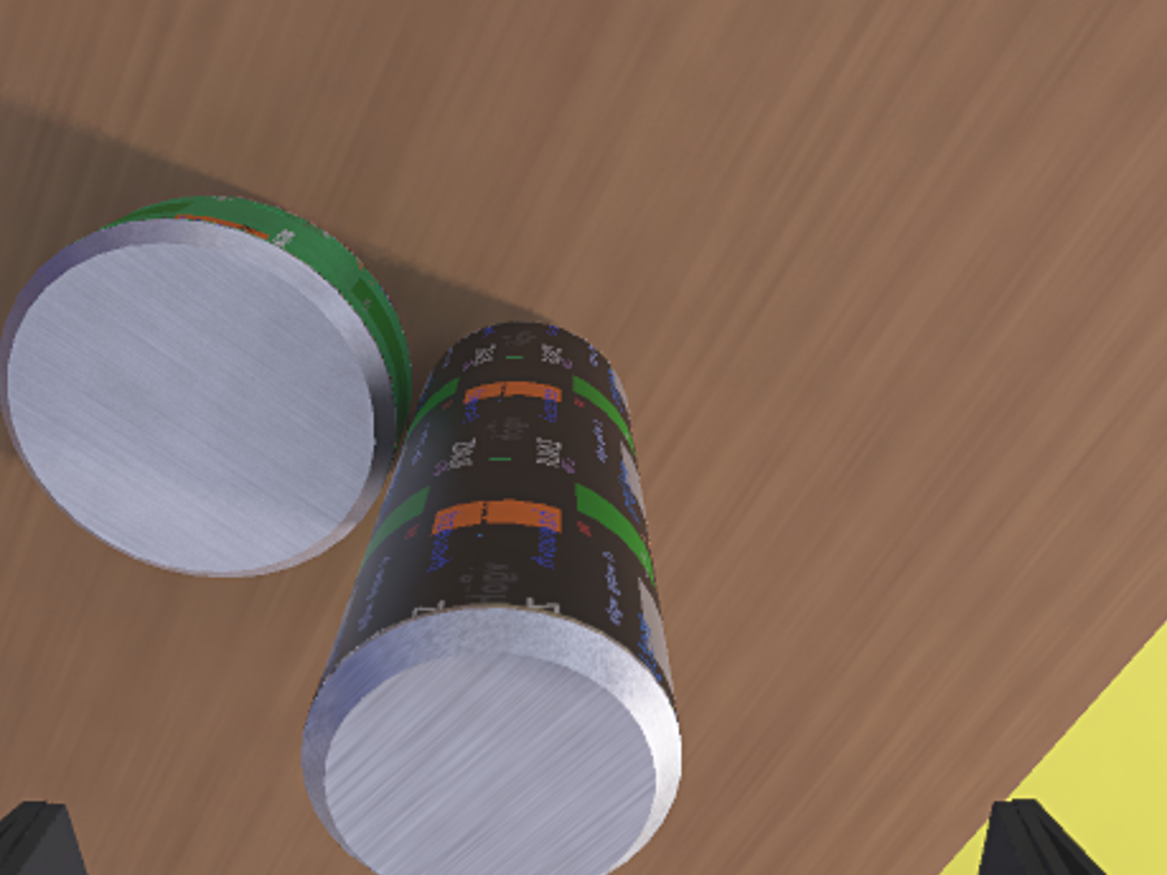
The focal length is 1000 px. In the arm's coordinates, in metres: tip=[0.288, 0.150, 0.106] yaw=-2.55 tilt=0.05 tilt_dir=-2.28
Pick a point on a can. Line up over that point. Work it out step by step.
Can: at (502, 639)
Where the gripper would land: (537, 748)
Offset right in the picture ≈ -0.004 m
Offset up in the picture ≈ 0.017 m
Picture right, in the arm's axes = (cos(yaw), sin(yaw)) = (cos(-2.55), sin(-2.55)) = (-0.830, -0.558)
Picture up, in the arm's axes = (-sin(yaw), cos(yaw)) = (0.558, -0.830)
Move = offset right * picture right + offset up * picture up = -0.004 * (-0.830, -0.558) + 0.017 * (0.558, -0.830) = (0.013, -0.012) m
Target = tip + move = (0.288, 0.150) + (0.013, -0.012) = (0.301, 0.138) m
Length of the move = sqrt(0.013^2 + (-0.012)^2) = 0.018 m
Lined up to begin with (within 0.02 m)? 0.018 < 0.02, so yes
